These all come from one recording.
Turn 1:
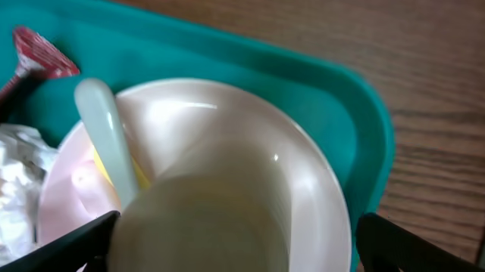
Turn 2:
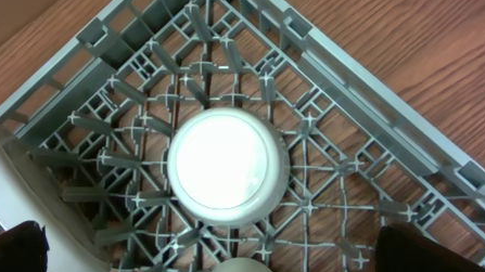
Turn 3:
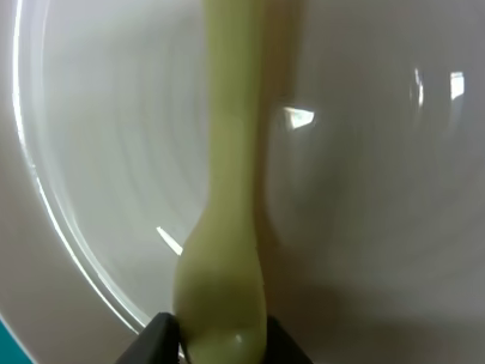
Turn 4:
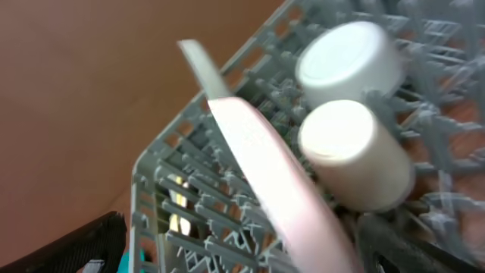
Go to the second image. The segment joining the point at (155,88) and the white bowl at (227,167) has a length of 16.1 centimetres.
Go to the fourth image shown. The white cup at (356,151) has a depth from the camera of 16.5 centimetres.
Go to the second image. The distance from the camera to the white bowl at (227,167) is 30.3 centimetres.
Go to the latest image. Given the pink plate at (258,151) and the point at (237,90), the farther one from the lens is the point at (237,90).
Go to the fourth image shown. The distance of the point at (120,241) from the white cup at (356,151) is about 14.7 centimetres.
